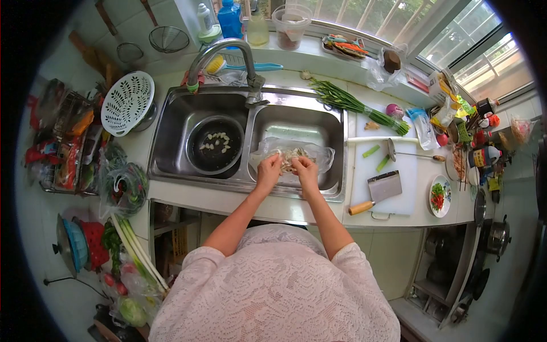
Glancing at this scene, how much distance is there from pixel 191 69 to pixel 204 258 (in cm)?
39.4

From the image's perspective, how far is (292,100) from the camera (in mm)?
645

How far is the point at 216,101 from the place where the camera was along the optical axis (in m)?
0.759

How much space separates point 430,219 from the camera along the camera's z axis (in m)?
0.581

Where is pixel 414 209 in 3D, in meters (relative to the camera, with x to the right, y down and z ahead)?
(0.563, 0.123, 0.589)

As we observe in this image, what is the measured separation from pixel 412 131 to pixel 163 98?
3.765ft

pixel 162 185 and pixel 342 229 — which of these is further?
pixel 162 185

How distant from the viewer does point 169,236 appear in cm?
102.6

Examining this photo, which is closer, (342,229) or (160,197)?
(342,229)

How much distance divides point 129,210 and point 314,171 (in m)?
0.697

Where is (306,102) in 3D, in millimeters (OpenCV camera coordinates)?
(92, -308, 640)

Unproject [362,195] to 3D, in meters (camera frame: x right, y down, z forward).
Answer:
(0.282, 0.056, 0.581)

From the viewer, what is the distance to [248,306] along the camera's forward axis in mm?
193

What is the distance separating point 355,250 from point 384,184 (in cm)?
32.7

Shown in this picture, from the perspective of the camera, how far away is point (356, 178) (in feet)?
1.930

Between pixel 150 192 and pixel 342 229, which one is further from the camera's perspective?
pixel 150 192

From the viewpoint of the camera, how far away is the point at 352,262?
33.9cm

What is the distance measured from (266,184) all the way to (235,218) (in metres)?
0.117

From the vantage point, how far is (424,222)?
0.577m

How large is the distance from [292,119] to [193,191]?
0.506m

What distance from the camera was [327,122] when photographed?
0.692 meters
